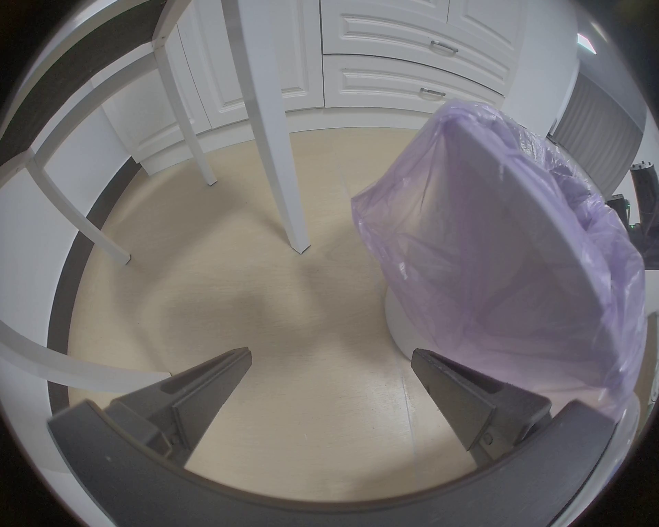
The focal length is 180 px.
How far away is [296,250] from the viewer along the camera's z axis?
1.010 feet

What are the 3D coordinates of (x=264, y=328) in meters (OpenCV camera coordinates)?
(-0.096, 0.095, 0.246)

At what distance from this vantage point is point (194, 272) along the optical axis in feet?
0.964

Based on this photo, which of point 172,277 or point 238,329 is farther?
point 172,277

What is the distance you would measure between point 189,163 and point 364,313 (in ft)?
2.576

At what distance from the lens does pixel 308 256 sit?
0.993 feet

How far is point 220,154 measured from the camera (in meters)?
0.514

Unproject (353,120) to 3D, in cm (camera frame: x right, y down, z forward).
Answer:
(9.0, -53.1, 54.3)

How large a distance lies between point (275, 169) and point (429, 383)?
0.208m

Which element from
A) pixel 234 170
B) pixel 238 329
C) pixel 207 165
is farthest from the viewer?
pixel 234 170

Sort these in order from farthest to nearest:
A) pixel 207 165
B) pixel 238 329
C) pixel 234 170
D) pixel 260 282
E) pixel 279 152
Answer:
pixel 234 170 > pixel 207 165 > pixel 260 282 > pixel 238 329 > pixel 279 152

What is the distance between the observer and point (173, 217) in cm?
37.3

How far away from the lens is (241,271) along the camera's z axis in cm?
29.2

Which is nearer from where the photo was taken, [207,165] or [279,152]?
[279,152]

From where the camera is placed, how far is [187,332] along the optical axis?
23.9cm

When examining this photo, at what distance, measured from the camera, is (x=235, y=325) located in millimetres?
247

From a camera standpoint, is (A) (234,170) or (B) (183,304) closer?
(B) (183,304)

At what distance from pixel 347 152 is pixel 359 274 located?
392 millimetres

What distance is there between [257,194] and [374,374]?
428 mm

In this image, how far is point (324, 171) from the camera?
0.422 metres

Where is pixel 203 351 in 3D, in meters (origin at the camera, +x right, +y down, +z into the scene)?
(-0.198, 0.137, 0.226)

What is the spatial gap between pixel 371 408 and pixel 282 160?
0.313m

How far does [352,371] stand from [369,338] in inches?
2.02
